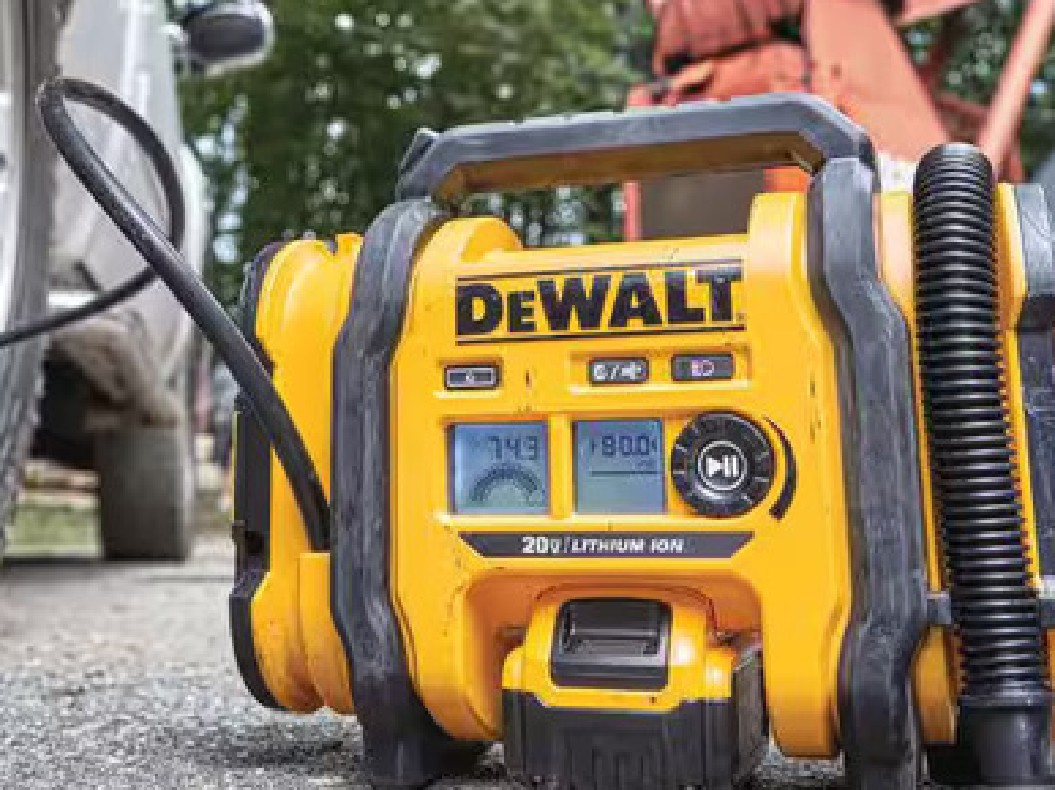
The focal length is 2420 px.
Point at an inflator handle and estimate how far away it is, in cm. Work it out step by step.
Location: (628, 145)
Endpoints: (399, 172), (857, 129)
Size in pixels = sqrt((857 - 399)^2 + (172 - 129)^2) = 460 px
Actual size: about 18.1 cm
Depth = focal length * actual size / size in pixels = 2420 * 18.1 / 460 = 95.2 cm
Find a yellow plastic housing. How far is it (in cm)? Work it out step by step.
Location: (557, 390)
Endpoints: (273, 478), (1026, 472)
Size in pixels = sqrt((1026 - 273)^2 + (478 - 472)^2) = 753 px
Actual size: about 27.5 cm
Depth = focal length * actual size / size in pixels = 2420 * 27.5 / 753 = 88.4 cm
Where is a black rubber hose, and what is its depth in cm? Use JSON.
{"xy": [980, 494], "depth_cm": 83.7}
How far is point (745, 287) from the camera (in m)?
0.861
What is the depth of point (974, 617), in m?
0.841
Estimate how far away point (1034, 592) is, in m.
0.839
